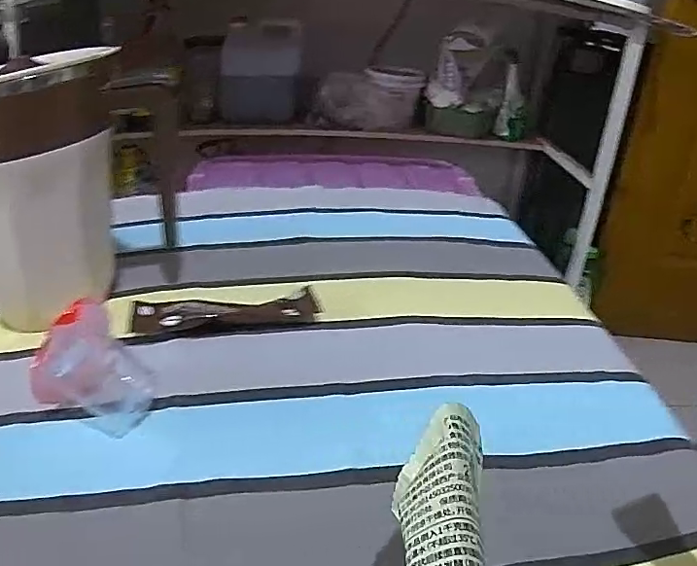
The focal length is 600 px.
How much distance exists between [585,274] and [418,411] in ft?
3.211

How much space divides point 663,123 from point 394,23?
61.1 cm

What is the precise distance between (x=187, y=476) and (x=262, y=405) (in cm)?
4.8

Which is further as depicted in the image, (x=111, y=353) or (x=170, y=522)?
(x=111, y=353)

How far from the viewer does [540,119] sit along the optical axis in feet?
4.252

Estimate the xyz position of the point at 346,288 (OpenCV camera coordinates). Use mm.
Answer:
(-1, 3, 335)

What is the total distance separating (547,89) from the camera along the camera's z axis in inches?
49.98

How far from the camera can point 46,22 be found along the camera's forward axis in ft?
0.975

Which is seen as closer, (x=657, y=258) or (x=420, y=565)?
(x=420, y=565)

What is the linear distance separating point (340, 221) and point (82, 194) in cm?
19.2

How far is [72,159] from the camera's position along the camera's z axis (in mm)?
263

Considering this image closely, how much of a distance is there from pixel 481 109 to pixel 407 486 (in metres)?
1.169

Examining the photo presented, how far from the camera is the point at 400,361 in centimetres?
27.3

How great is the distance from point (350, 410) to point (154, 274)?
168 millimetres

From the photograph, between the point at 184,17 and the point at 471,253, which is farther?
the point at 184,17

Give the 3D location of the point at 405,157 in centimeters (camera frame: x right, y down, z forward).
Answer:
(11.6, -27.8, 129.0)

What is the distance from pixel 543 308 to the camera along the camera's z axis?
1.087 feet

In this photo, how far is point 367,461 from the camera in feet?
0.703

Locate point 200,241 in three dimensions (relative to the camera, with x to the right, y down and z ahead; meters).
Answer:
(-0.096, -0.030, 0.384)

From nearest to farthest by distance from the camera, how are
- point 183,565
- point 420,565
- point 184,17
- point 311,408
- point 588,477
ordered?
point 420,565
point 183,565
point 588,477
point 311,408
point 184,17

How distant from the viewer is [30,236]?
0.872ft

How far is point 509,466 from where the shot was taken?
8.42 inches

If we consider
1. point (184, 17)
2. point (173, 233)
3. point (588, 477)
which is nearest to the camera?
point (588, 477)
